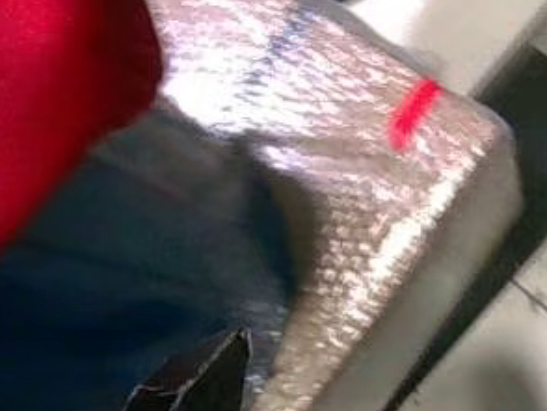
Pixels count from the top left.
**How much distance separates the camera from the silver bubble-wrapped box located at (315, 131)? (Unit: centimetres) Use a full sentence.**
From the lens, the silver bubble-wrapped box located at (315, 131) is about 48.7 cm away.

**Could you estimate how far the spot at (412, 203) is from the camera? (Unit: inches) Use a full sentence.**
The camera is separated from the spot at (412, 203) by 18.1 in.

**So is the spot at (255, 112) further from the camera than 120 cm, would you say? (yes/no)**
no

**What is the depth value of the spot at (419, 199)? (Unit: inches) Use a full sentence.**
The spot at (419, 199) appears at a camera distance of 18.1 in.

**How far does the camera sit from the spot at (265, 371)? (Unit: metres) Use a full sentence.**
The distance between the lens and the spot at (265, 371) is 0.452 m.

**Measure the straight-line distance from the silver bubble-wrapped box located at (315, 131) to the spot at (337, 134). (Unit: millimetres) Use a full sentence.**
The direct distance between the silver bubble-wrapped box located at (315, 131) and the spot at (337, 134) works out to 15 mm.

